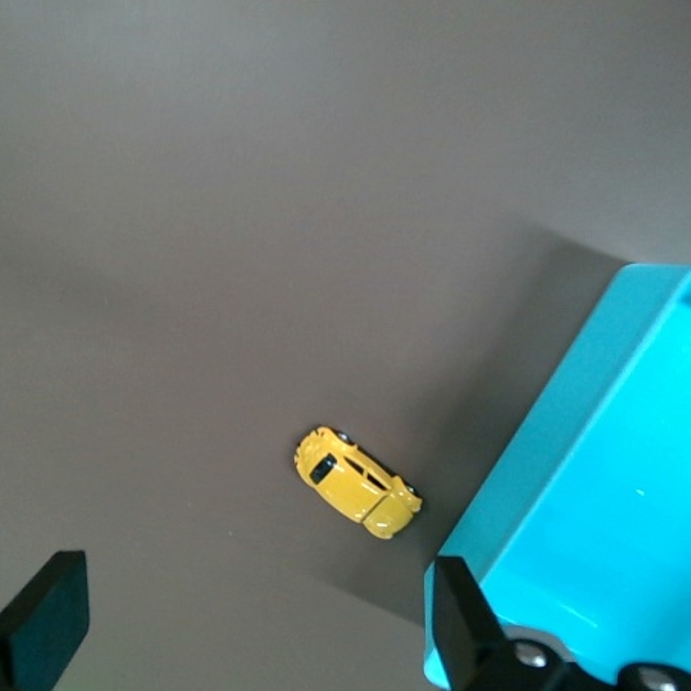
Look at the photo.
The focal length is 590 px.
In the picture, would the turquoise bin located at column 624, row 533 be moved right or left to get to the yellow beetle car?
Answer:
left
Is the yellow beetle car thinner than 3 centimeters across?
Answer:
no
